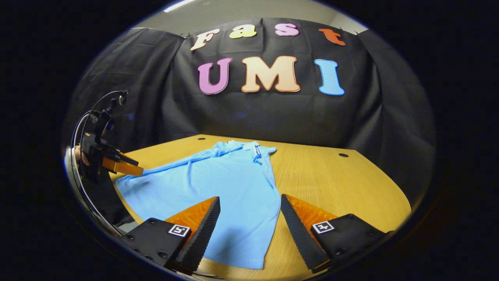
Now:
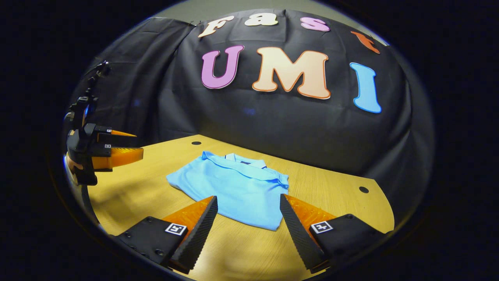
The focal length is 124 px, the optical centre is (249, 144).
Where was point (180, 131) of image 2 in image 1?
[184, 133]
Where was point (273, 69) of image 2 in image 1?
[256, 74]
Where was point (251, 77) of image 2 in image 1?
[240, 83]
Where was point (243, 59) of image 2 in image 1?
[232, 69]
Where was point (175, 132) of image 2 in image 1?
[180, 134]
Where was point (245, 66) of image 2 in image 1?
[234, 74]
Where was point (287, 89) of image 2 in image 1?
[267, 88]
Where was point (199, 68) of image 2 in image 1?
[196, 78]
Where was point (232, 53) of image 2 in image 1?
[223, 65]
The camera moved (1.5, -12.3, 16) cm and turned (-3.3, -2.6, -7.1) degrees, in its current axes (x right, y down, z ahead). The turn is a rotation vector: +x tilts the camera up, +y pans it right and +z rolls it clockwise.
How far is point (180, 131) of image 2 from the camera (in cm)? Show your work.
Same point in image 1: (184, 133)
Lens distortion: too large to triangulate
Depth by eye ≈ 77.5 cm
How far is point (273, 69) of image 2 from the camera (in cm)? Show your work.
Same point in image 1: (256, 74)
Lens distortion: too large to triangulate
Depth by eye ≈ 48.1 cm
